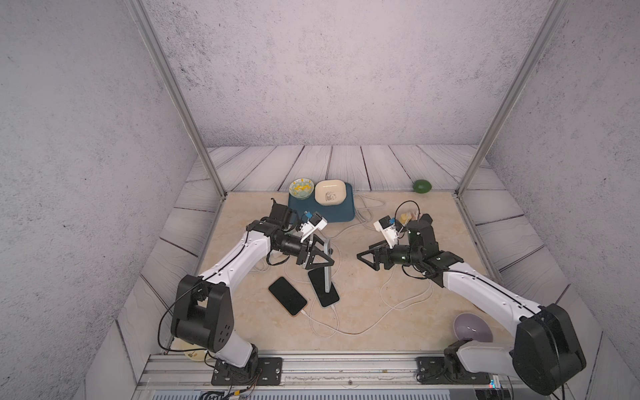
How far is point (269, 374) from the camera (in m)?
0.73
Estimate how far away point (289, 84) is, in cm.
89.1
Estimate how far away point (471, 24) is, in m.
0.76
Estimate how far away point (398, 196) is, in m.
1.23
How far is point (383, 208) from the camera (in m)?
1.18
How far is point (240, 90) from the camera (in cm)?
90.7
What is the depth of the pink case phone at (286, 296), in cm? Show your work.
Actual size ≈ 15.4 cm
Edges: (272, 281), (301, 310)
Size in the image = √((301 − 272)² + (310 − 281)²) = 41 px
Focal length ≈ 250 px
Depth = focal length × actual size ÷ size in the image = 250 × 15.4 ÷ 41 = 93.9 cm
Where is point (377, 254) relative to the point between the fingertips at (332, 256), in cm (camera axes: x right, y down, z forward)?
12.5, -1.4, -3.4
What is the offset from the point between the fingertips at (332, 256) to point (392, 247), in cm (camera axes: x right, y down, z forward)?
17.3, -3.0, -0.9
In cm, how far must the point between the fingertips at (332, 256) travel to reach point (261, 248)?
23.4
